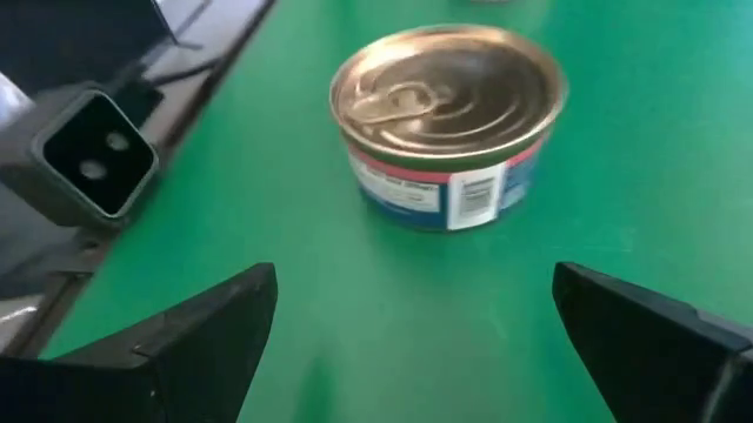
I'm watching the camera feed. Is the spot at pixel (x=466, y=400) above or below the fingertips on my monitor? The spot at pixel (x=466, y=400) appears below the fingertips in the image.
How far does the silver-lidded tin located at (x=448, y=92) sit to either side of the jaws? Probably 0.014 metres to the right.
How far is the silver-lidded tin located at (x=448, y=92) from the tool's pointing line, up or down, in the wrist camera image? Estimate: 0.048 metres up.
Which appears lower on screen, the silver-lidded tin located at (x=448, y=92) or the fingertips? In the picture, the fingertips appear lower than the silver-lidded tin located at (x=448, y=92).
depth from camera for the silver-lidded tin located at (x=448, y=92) Approximately 0.144 metres.
